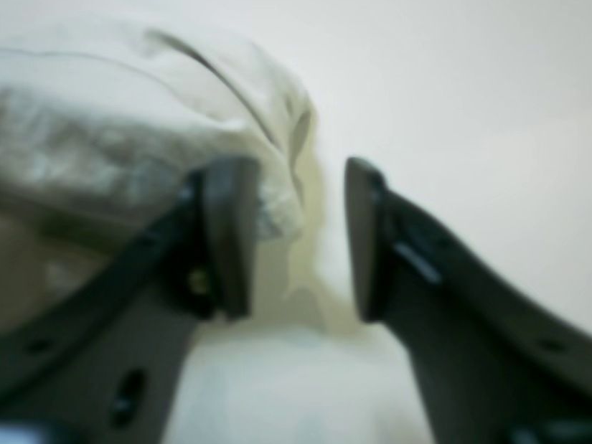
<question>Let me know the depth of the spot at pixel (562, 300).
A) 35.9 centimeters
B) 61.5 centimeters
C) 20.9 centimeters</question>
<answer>C</answer>
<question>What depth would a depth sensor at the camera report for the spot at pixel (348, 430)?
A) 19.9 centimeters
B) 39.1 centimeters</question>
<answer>A</answer>
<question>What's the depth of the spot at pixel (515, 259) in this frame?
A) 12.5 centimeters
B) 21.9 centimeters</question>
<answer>B</answer>
